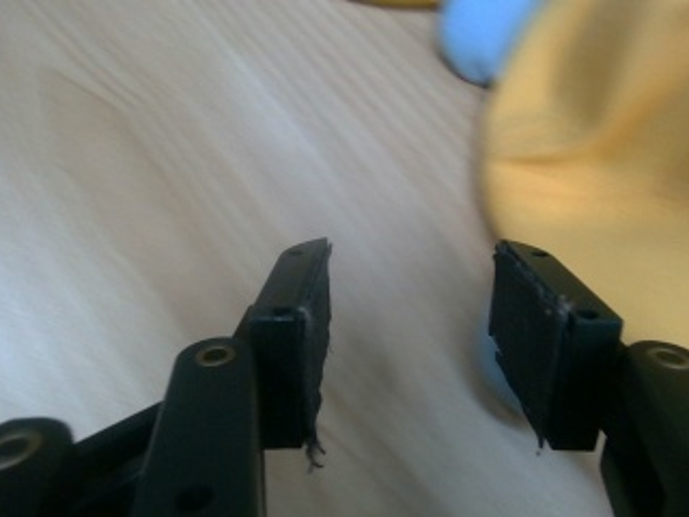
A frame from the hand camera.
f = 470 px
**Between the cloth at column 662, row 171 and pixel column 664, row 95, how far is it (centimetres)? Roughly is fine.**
about 3 cm

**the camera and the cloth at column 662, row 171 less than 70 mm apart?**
no

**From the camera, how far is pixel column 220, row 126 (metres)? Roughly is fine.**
about 0.15 m

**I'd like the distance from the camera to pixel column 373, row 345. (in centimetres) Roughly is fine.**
about 14 cm

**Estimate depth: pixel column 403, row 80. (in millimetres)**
about 173 mm

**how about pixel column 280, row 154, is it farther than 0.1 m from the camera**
yes

